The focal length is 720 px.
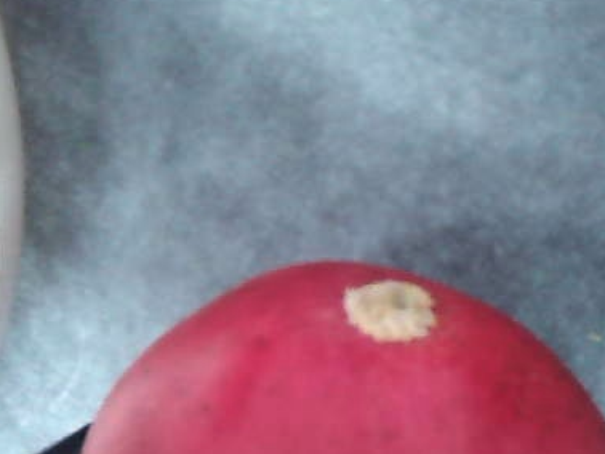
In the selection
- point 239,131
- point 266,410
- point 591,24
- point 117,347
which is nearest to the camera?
point 266,410

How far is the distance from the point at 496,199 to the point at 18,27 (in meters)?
0.09

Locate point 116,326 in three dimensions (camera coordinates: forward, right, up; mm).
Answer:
(152, -39, -21)

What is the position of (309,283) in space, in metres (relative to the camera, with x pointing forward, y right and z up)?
(0.093, 0.001, -0.007)

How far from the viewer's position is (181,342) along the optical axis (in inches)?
3.50

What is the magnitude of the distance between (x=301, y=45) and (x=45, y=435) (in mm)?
105

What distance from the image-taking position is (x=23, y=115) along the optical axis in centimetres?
14.6

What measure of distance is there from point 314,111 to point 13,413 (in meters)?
0.10

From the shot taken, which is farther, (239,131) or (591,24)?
(239,131)

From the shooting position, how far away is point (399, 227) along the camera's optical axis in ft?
0.42

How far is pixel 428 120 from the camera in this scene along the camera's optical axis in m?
0.12

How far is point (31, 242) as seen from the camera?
0.504 feet

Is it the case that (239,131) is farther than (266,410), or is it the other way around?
(239,131)

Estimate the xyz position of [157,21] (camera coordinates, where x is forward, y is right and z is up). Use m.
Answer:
(0.133, -0.026, 0.036)

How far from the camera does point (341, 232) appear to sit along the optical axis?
131 mm

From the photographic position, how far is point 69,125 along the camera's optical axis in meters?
0.14

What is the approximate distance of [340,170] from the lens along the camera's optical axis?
12.8 cm

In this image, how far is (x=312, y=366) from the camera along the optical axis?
79 millimetres

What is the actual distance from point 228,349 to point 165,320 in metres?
0.07

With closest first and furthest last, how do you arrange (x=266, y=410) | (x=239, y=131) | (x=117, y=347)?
1. (x=266, y=410)
2. (x=239, y=131)
3. (x=117, y=347)
